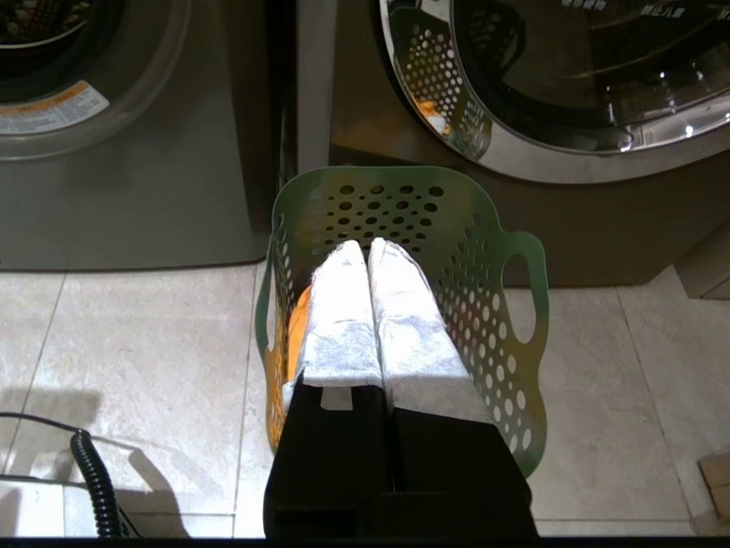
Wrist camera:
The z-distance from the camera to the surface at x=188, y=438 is 72 centimetres.
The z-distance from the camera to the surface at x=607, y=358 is 89 centimetres.
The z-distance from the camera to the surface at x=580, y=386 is 85 centimetres.
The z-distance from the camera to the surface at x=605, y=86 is 57 centimetres.
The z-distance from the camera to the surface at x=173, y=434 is 72 centimetres.
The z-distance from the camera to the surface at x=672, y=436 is 83 centimetres.
